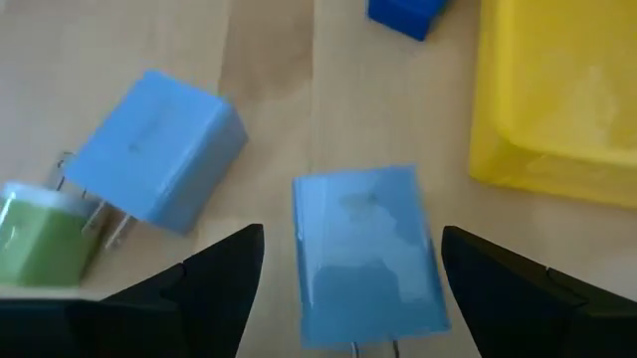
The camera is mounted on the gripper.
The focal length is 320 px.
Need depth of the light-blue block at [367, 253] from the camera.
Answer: Approx. 3.9 in.
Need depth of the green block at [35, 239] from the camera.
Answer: Approx. 4.3 in.
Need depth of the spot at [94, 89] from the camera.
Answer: Approx. 6.8 in.
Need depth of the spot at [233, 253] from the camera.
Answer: Approx. 3.2 in.
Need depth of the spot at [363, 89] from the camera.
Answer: Approx. 6.3 in.
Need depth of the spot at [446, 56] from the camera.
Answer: Approx. 6.4 in.
